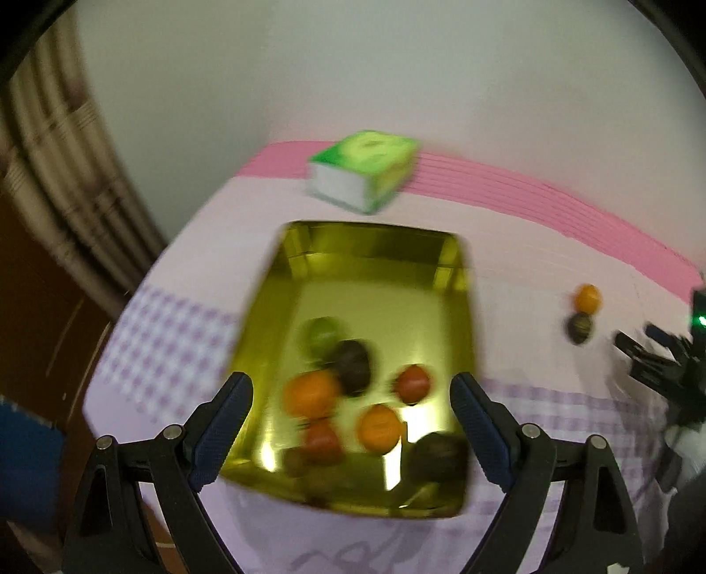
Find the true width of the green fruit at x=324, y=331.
29 mm

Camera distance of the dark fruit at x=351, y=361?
197 mm

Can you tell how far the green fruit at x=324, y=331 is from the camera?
209 mm

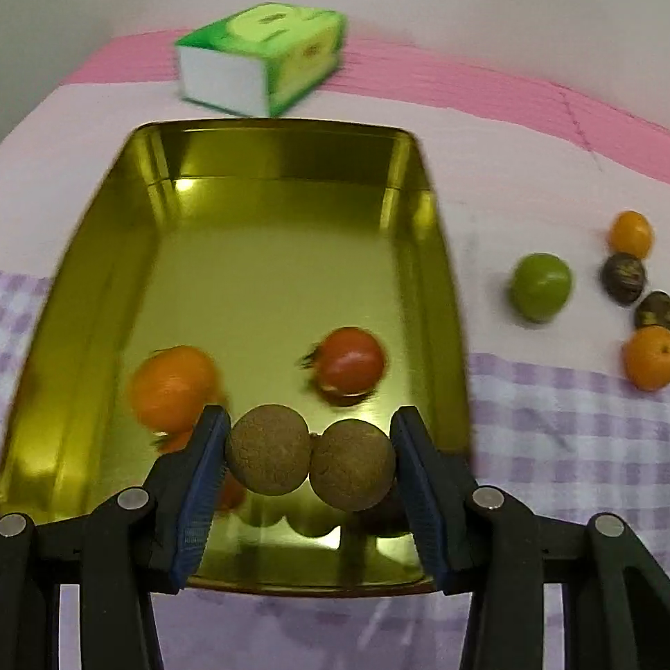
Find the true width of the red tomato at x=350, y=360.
33 mm

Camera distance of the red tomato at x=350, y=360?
180 mm

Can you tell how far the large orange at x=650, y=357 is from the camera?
185 mm

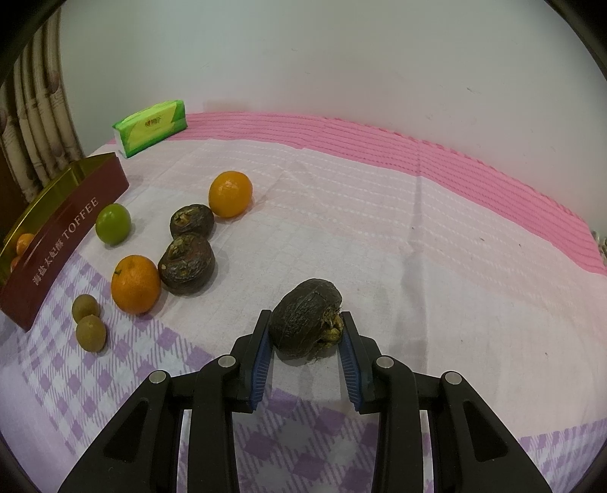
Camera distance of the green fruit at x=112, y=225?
150 mm

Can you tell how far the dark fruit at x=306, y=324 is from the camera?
97 mm

